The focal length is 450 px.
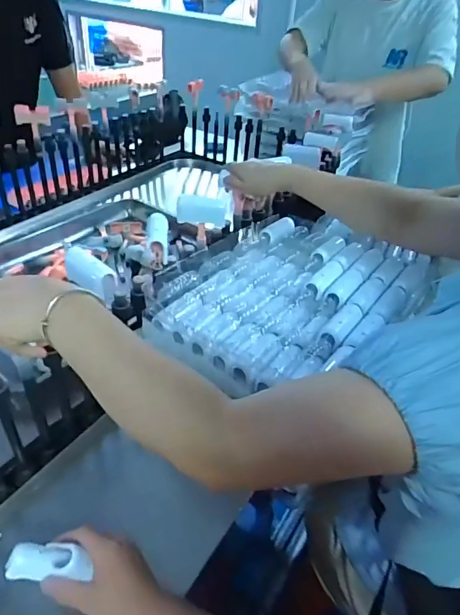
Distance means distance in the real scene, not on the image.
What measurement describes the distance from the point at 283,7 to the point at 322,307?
1.81 meters

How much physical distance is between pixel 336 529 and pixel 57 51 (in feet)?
4.78

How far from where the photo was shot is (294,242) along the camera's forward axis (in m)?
0.73

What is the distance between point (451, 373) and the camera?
27.9 cm

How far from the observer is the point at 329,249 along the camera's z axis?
0.67 m

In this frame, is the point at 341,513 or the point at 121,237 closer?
the point at 341,513

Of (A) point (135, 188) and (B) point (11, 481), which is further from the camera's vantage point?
(A) point (135, 188)

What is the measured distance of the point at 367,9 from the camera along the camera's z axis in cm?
130.0

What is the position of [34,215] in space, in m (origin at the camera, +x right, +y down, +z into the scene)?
(-0.488, -0.228, 1.124)

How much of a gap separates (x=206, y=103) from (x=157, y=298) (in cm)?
188.0

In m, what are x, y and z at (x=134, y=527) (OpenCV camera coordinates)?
(-0.135, 0.311, 0.630)

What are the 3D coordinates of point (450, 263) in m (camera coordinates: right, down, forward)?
(0.294, -0.059, 0.598)

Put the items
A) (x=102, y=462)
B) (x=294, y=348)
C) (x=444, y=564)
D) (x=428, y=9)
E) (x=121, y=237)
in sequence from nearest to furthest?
(x=444, y=564) < (x=294, y=348) < (x=102, y=462) < (x=121, y=237) < (x=428, y=9)

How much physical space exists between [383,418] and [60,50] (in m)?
1.48

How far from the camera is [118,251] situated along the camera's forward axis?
1010 mm

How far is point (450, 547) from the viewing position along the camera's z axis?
40.0 centimetres

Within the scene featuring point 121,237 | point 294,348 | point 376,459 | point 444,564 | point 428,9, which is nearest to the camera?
point 376,459

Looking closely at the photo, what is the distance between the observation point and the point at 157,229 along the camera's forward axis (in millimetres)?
610

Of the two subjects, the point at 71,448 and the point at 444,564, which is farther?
the point at 71,448

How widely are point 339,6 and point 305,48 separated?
5.74 inches

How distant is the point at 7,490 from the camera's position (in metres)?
0.56

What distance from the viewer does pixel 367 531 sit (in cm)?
55.0

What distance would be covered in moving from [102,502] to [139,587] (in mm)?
223
